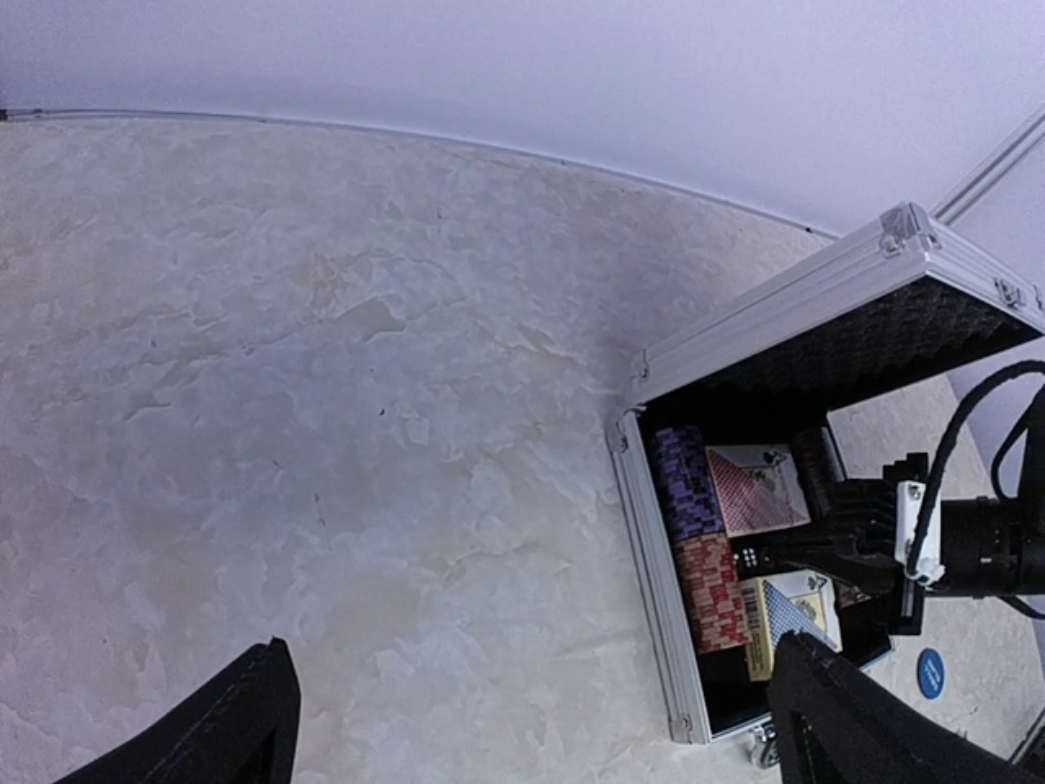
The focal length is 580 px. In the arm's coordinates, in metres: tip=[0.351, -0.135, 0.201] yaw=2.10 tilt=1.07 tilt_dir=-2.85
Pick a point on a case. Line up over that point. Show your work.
Case: pixel (828, 322)
Going straight down, the gripper lands at: (372, 697)
Offset right in the picture ≈ 0.149 m
Offset up in the picture ≈ 0.135 m
Picture right, in the arm's axes = (cos(yaw), sin(yaw)) = (cos(2.10), sin(2.10)) = (-0.505, 0.863)
Picture up, in the arm's axes = (-sin(yaw), cos(yaw)) = (-0.863, -0.505)
Move = offset right × picture right + offset up × picture up = 0.149 × (-0.505, 0.863) + 0.135 × (-0.863, -0.505) = (-0.192, 0.060) m
Goal = tip + move = (0.351, -0.135) + (-0.192, 0.060) = (0.159, -0.075) m
Distance to move = √((-0.192)² + 0.060²) = 0.201 m
Already lined up (within 0.02 m)? 0.201 ≥ 0.02, so no
